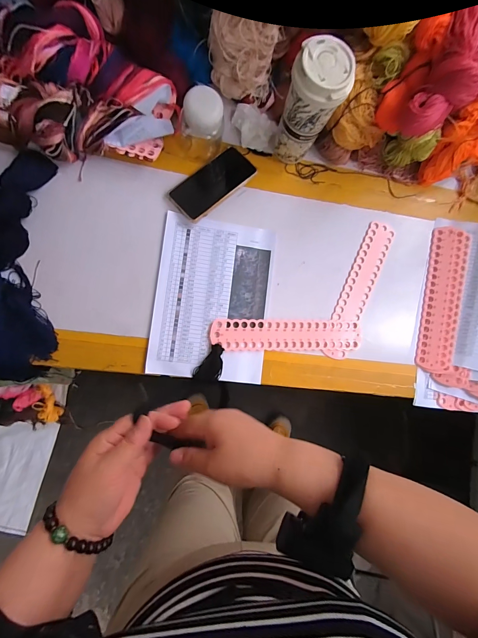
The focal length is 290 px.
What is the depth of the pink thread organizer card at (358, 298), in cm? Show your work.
Edges: (380, 222), (335, 359)
True size ≈ 28.7 cm
Apparent size = √((380 - 335)² + (359 - 222)²) = 144 px
Distance = focal length · true size / apparent size = 290 · 28.7 / 144 = 57.8 cm
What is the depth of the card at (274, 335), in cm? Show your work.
Edges: (209, 335), (359, 337)
True size ≈ 28.6 cm
Apparent size = √((359 - 209)² + (337 - 335)²) = 150 px
Distance = focal length · true size / apparent size = 290 · 28.6 / 150 = 55.3 cm
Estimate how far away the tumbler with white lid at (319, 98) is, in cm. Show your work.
Edges: (324, 34), (294, 163)
True size ≈ 22.2 cm
Apparent size = √((324 - 294)² + (163 - 34)²) = 132 px
Distance = focal length · true size / apparent size = 290 · 22.2 / 132 = 48.8 cm
